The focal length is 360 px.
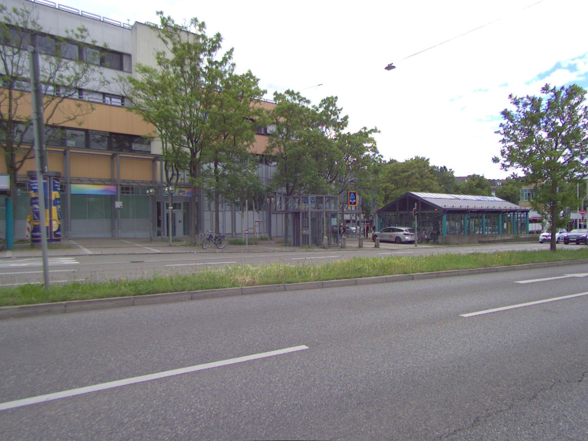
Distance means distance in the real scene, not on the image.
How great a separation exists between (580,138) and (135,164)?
30395mm

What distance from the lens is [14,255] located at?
1640 cm

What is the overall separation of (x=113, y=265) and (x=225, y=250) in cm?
834

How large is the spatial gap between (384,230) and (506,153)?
653 inches

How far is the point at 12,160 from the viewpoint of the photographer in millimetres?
22433

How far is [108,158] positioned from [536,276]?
1205 inches

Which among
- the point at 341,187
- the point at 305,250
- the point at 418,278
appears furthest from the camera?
the point at 341,187

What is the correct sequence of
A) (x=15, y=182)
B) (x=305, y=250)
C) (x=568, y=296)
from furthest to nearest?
(x=15, y=182)
(x=305, y=250)
(x=568, y=296)

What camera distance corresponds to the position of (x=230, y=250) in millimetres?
21043

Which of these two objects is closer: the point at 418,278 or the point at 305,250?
the point at 418,278

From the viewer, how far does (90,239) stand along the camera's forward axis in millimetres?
24739

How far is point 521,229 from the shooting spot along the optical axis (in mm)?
41556

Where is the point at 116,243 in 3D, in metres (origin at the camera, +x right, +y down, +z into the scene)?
(-11.20, 1.38, 22.70)

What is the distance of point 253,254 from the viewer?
18.7m

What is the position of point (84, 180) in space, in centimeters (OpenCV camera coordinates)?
(-1689, -310, 2909)

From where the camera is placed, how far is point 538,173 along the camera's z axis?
15.0 m

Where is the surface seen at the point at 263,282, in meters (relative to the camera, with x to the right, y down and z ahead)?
(-0.63, 1.24, 7.48)

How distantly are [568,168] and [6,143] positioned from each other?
101 feet

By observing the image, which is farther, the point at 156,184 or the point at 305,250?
the point at 156,184

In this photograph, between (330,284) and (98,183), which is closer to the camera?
(330,284)

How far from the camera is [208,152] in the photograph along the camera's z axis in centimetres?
2814

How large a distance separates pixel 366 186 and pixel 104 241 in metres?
25.3

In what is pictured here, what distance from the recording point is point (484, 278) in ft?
31.6
